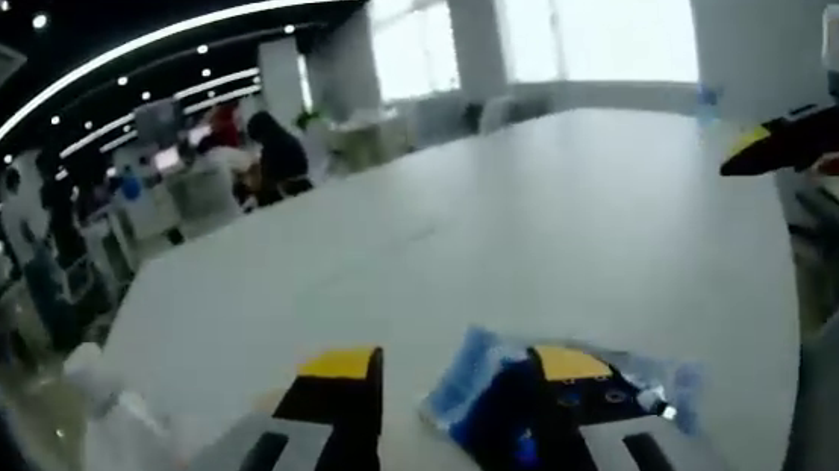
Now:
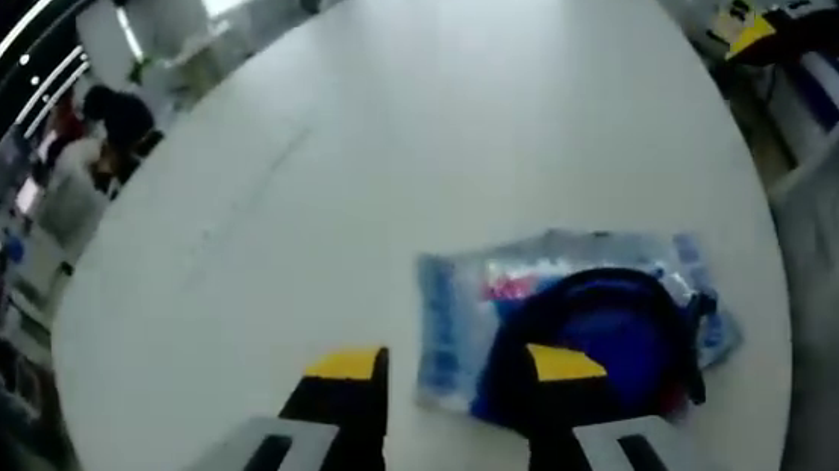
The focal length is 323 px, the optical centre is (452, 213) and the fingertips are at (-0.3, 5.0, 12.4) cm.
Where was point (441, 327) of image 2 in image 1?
[465, 373]
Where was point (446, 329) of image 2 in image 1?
[468, 375]
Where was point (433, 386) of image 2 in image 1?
[440, 411]
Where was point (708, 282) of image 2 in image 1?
[691, 404]
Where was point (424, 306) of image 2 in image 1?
[459, 355]
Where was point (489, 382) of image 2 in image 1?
[477, 412]
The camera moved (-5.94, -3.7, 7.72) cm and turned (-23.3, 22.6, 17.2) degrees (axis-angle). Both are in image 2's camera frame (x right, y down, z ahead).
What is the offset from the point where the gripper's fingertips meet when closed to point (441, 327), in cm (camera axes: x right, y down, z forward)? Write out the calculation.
Same point in image 1: (465, 373)
Lens distortion: too large to triangulate
Estimated depth ≈ 18.5 cm
Right of the camera ≈ -0.6 cm
Down from the camera ≈ 6.8 cm
From the fingertips = (right, down, depth) - fingertips = (-0.6, 6.8, 18.5) - (-0.3, 5.0, 12.4) = (-0.3, 1.8, 6.1) cm
Would closing now pinch that exact spot? no
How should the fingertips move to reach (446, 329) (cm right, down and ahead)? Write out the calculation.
Same point in image 1: (468, 375)
Lens distortion: too large to triangulate
Estimated depth ≈ 18.4 cm
Right of the camera ≈ -0.4 cm
Down from the camera ≈ 6.9 cm
From the fingertips = (right, down, depth) - fingertips = (-0.4, 6.9, 18.4) - (-0.3, 5.0, 12.4) = (-0.1, 1.9, 6.0) cm
Would closing now pinch that exact spot? no
